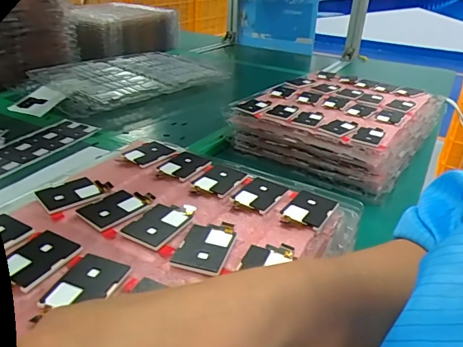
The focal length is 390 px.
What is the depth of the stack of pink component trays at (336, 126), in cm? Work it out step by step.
Edges: (230, 105), (419, 148)
Actual span ≈ 32.8 cm
Apparent span = √((419 - 230)² + (148 - 105)²) = 194 px
Distance from the camera = focal length × actual span / apparent span = 390 × 32.8 / 194 = 65.9 cm
